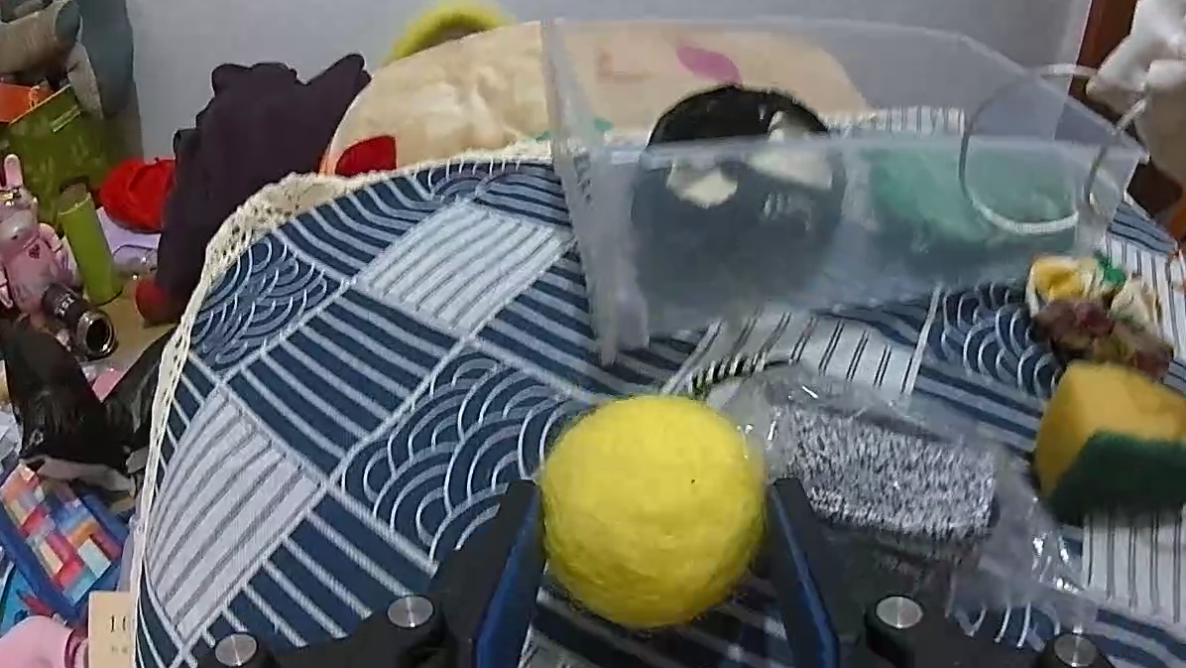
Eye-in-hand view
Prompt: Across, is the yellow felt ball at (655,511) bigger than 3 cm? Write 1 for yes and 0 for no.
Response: 1

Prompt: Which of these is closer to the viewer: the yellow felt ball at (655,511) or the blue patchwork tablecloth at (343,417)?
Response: yellow felt ball

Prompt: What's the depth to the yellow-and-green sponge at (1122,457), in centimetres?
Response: 13.5

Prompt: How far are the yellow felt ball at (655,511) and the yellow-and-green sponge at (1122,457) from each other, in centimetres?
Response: 13.8

